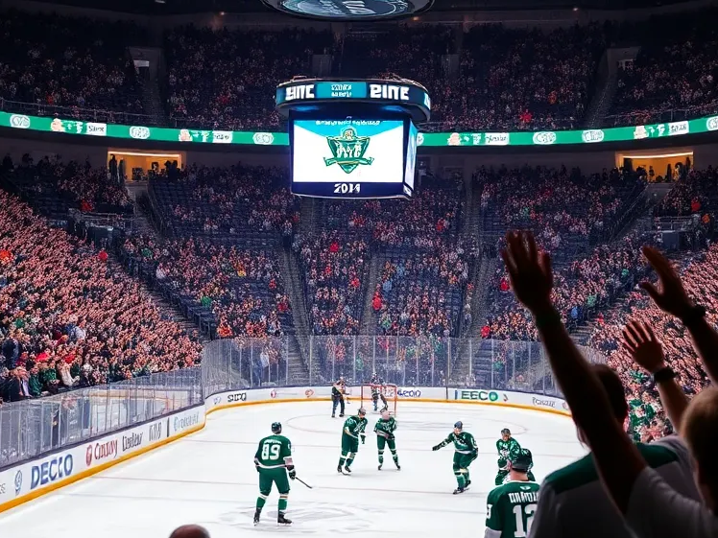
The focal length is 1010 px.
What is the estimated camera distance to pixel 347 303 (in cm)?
4239

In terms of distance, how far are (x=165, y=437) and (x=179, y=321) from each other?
13.1 metres

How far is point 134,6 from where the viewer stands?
4725cm

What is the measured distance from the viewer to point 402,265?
143ft

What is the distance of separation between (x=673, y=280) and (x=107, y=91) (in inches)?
1671

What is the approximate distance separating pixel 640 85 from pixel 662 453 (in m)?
42.2

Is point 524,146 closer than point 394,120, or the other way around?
point 394,120

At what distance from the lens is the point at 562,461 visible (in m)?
23.4

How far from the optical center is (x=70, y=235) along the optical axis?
127 feet

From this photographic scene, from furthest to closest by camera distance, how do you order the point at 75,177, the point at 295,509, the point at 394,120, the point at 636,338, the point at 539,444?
the point at 75,177 → the point at 394,120 → the point at 539,444 → the point at 295,509 → the point at 636,338

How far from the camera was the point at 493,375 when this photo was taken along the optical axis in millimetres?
37866

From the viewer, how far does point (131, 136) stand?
42234 millimetres

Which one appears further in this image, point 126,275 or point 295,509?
point 126,275

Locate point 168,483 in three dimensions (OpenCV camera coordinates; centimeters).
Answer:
(-390, 439, 2062)

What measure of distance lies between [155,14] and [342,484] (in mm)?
32952

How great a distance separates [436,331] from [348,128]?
1021 centimetres

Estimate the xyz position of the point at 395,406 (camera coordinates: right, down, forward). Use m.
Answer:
(1.21, 4.52, 33.32)

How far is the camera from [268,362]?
1480 inches

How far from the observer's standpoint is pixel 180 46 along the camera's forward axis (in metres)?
46.9

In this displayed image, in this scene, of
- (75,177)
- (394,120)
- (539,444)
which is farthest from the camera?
(75,177)

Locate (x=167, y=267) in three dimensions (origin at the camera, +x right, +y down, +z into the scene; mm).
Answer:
(-7719, -78, 40566)

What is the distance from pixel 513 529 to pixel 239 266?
33.5 meters

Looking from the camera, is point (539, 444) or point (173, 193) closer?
point (539, 444)
